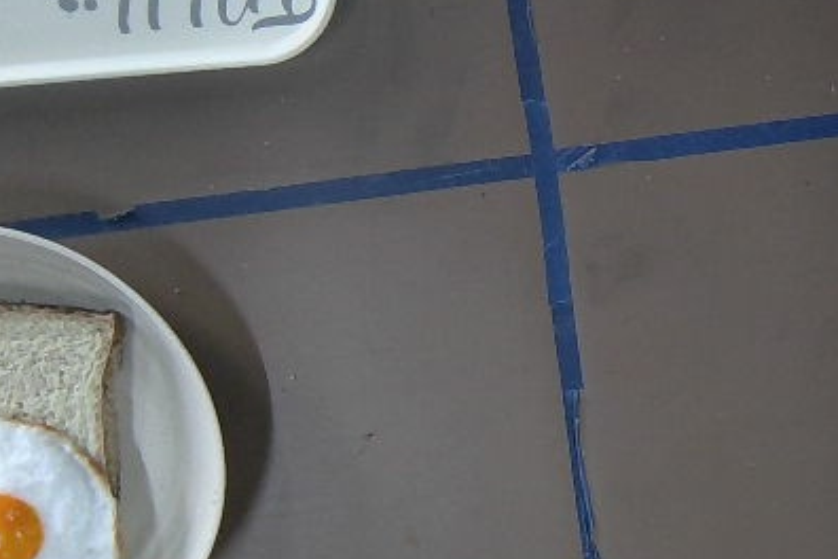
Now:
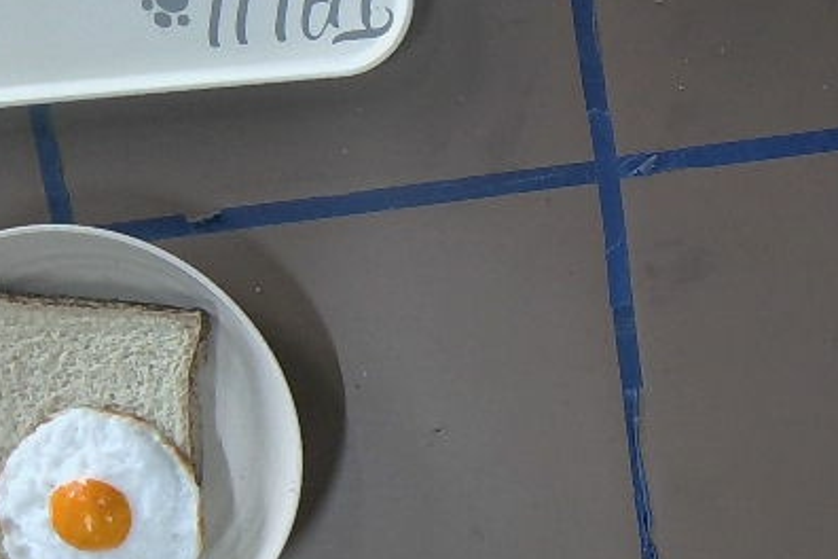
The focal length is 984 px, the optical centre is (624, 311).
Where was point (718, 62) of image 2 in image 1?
[658, 52]
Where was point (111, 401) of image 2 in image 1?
[18, 409]
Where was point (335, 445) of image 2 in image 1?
[261, 452]
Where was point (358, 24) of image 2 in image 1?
[279, 9]
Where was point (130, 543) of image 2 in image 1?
out of view
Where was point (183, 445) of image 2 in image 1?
[97, 455]
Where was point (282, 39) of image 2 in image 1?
[197, 25]
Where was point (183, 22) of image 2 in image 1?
[90, 6]
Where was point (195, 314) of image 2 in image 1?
[108, 317]
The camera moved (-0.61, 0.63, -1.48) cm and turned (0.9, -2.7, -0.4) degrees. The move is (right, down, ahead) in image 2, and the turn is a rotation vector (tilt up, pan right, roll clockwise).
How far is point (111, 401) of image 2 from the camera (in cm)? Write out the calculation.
In image 1: (18, 409)
Lens distortion: small
Without the rotation = (18, 409) rotated by (-0.9, 2.7, 0.4) degrees = (79, 418)
Disparity in x = 79 − 111 = -32 px
Pixels from centre = 79 − 624 = -545 px
Depth = (focal length × move right − pixels from centre × move ahead) ÷ disparity = (984 × (-0.61) − (-545) × (-1.48)) ÷ (-32) = (-600.24 − 806.6) ÷ (-32) = -1406.84 ÷ (-32) = 44.0 cm
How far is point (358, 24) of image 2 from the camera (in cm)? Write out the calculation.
In image 1: (279, 9)
Lens distortion: small
Without the rotation = (279, 9) rotated by (-0.9, 2.7, 0.4) degrees = (334, 28)
Disparity in x = 334 − 358 = -24 px
Pixels from centre = 334 − 624 = -290 px
Depth = (focal length × move right − pixels from centre × move ahead) ÷ disparity = (984 × (-0.61) − (-290) × (-1.48)) ÷ (-24) = (-600.24 − 429.2) ÷ (-24) = -1029.44 ÷ (-24) = 42.9 cm
